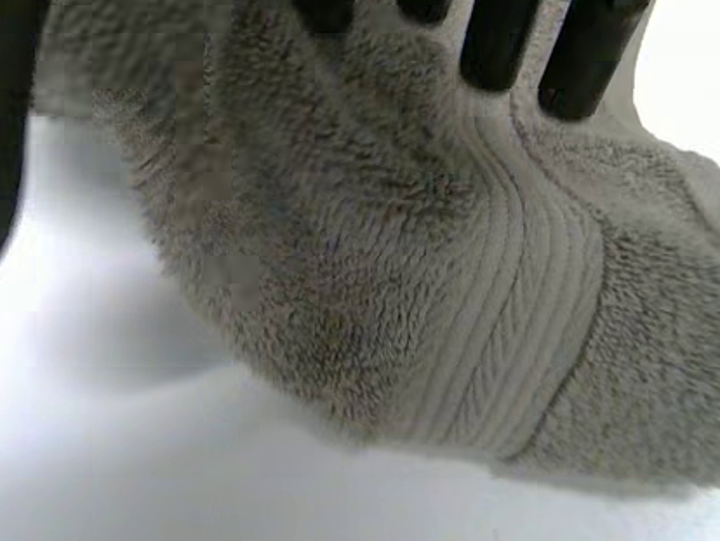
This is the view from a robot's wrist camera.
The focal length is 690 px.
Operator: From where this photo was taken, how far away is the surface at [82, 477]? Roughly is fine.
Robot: 29 cm
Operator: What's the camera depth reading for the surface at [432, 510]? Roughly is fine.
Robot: 32 cm
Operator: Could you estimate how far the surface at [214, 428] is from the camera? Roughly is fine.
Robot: 31 cm
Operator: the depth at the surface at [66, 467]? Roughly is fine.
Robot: 29 cm
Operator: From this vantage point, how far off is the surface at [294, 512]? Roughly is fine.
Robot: 31 cm
